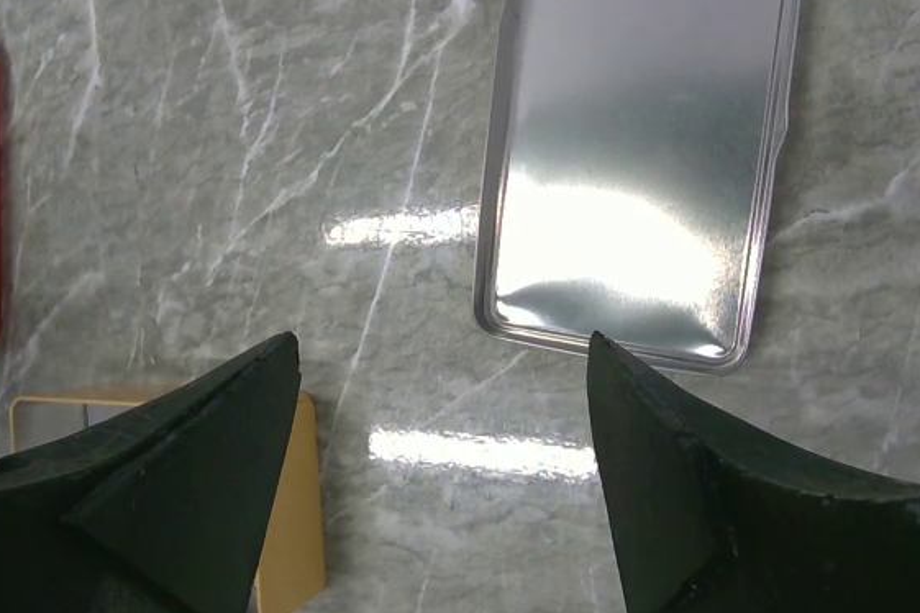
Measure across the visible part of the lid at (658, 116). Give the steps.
True size ≈ 12.5 cm
Opposite edges: (493, 98), (786, 131)
Size in pixels = √((786 − 493)² + (131 − 98)²) = 295 px
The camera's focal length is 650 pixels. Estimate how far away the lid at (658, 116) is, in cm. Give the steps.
Distance = focal length × true size ÷ size in pixels = 650 × 12.5 ÷ 295 = 27.5 cm
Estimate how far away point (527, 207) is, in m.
0.297
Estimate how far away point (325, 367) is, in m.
0.347
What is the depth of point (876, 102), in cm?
24.0
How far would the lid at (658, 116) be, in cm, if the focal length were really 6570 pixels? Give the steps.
Distance = focal length × true size ÷ size in pixels = 6570 × 12.5 ÷ 295 = 278.4 cm
